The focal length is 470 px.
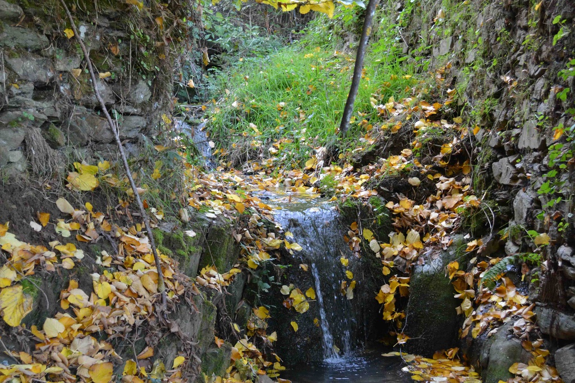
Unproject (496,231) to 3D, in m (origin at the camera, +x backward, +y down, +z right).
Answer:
(-3.80, 0.33, 1.68)

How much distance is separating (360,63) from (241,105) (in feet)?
8.08

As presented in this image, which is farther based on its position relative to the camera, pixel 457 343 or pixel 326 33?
pixel 326 33

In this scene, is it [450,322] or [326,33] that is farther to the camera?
[326,33]

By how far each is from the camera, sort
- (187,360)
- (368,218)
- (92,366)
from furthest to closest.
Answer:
(368,218) → (187,360) → (92,366)

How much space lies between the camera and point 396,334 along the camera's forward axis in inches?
161

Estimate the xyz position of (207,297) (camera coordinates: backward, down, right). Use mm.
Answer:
(-2977, 668, -504)

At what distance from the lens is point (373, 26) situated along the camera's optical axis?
734 centimetres

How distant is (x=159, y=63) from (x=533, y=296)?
2.97 meters

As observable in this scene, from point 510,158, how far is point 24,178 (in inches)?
135

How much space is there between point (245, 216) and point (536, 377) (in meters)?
2.25

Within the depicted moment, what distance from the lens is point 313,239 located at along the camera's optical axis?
13.7ft

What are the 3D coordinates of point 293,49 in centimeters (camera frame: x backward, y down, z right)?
(-886, -267, 11)

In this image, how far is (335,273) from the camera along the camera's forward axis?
413 centimetres

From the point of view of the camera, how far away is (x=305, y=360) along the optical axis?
147 inches

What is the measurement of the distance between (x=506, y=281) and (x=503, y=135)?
121 centimetres

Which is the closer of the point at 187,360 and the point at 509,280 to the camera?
the point at 187,360

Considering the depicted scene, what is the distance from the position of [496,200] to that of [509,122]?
65 cm

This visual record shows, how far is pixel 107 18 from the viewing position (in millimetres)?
2865

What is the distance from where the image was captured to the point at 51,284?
7.41 ft

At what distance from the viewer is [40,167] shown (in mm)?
2543

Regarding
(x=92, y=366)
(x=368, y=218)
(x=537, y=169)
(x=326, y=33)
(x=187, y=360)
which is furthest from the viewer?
(x=326, y=33)

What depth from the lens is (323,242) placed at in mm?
4223
